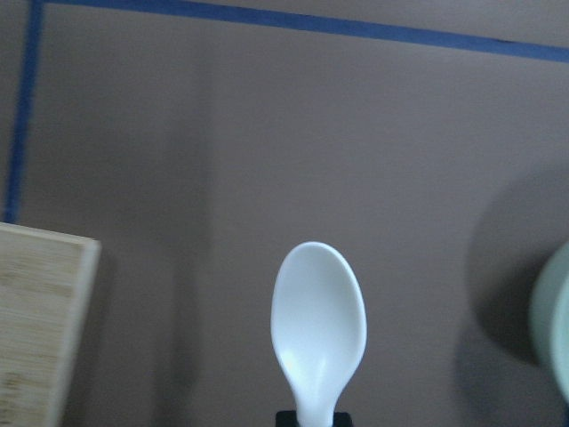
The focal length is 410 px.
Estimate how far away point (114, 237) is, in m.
0.27
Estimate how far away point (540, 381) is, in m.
0.29
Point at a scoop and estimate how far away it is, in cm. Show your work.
Location: (318, 320)
Opposite edges: (271, 334), (366, 334)
Span in pixels = 366 - 271 = 95 px
True span ~ 3.6 cm
Distance from the camera = focal length * true span / span in pixels = 410 * 3.6 / 95 = 15.5 cm
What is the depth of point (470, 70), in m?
0.28
